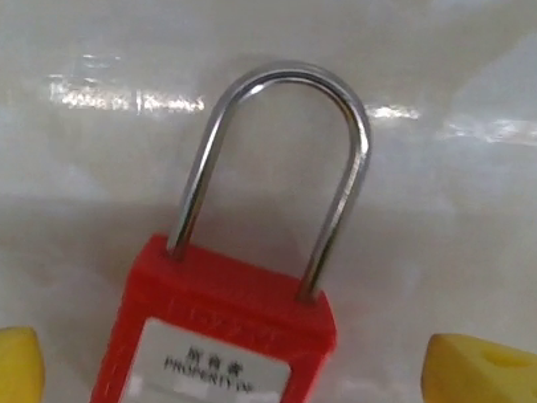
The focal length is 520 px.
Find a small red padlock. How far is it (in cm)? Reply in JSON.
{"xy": [220, 345], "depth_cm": 9.2}
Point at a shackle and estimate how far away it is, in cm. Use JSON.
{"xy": [304, 73], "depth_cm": 10.1}
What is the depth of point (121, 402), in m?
0.096
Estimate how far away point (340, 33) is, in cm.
10.0
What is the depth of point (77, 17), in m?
0.101
